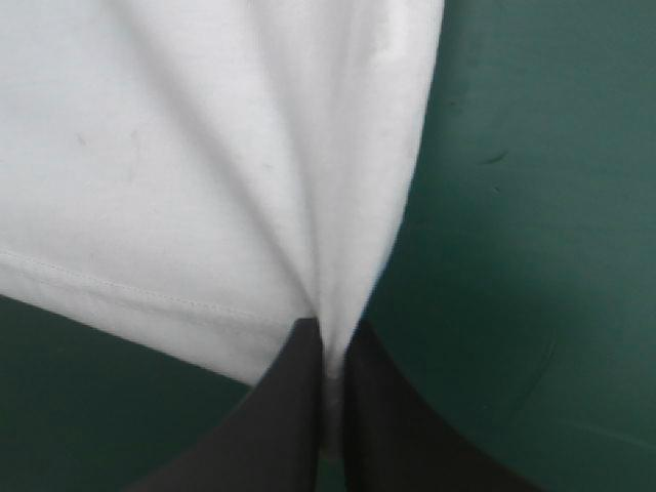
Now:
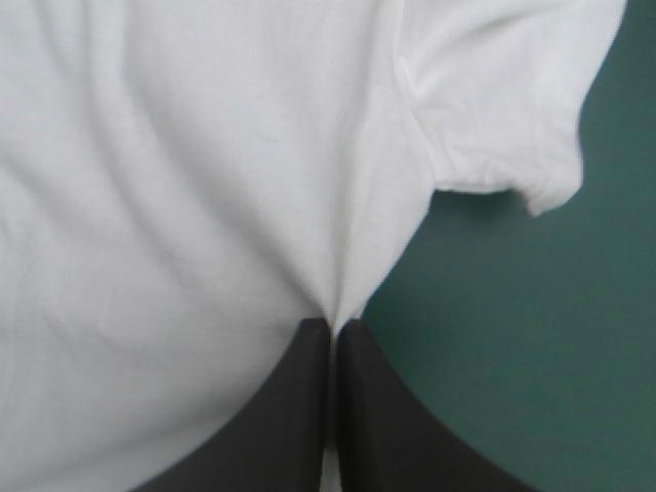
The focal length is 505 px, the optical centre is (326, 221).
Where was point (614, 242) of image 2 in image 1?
out of view
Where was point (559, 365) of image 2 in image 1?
out of view
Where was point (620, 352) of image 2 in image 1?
out of view
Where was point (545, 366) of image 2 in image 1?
out of view
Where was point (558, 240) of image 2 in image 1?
out of view
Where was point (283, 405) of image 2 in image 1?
on the gripper
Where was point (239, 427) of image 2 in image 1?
on the gripper
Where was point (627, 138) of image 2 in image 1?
out of view
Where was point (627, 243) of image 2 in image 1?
out of view
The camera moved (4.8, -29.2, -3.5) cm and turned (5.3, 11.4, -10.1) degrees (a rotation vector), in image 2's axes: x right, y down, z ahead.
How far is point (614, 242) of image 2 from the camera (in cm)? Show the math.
Match in image 1: out of view, so can't triangulate
Estimated depth ≈ 22.0 cm
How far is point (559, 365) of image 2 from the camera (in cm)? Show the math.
Match in image 1: out of view, so can't triangulate
Estimated depth ≈ 22.0 cm
